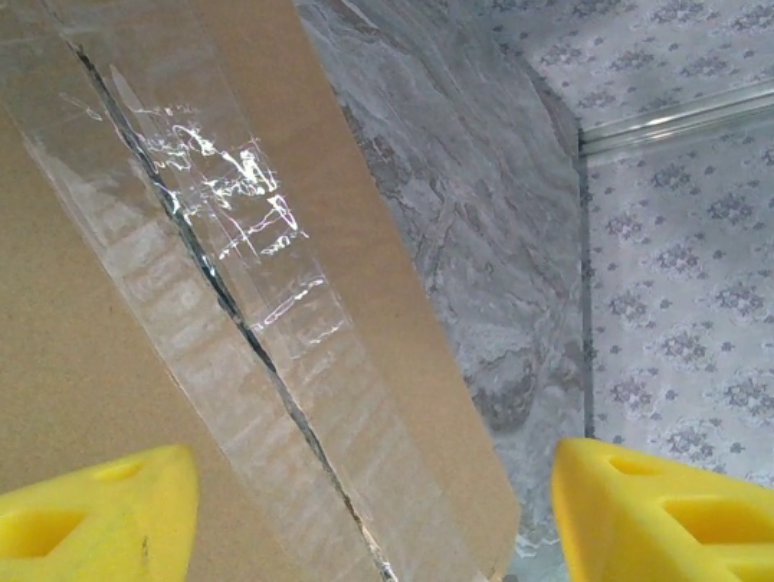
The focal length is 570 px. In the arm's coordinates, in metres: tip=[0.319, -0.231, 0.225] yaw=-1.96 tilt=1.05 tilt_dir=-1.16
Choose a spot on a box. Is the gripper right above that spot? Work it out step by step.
Box: pixel (228, 303)
Spot straight below the gripper: (219, 454)
Error right in the image ≈ 0.000 m
Error up in the image ≈ 0.032 m
Image right, in the arm's axes = (cos(yaw), sin(yaw)) = (cos(-1.96), sin(-1.96)) = (-0.379, -0.925)
Image up, in the arm's axes = (-sin(yaw), cos(yaw)) = (0.925, -0.379)
Move = error right × image right + error up × image up = 0.000 × (-0.379, -0.925) + 0.032 × (0.925, -0.379) = (0.030, -0.012) m
Goal = tip + move = (0.319, -0.231) + (0.030, -0.012) = (0.349, -0.243) m
Length of the move = √(0.030² + (-0.012)²) = 0.032 m
Lined up (within 0.02 m)? 0.032 ≥ 0.02, so no
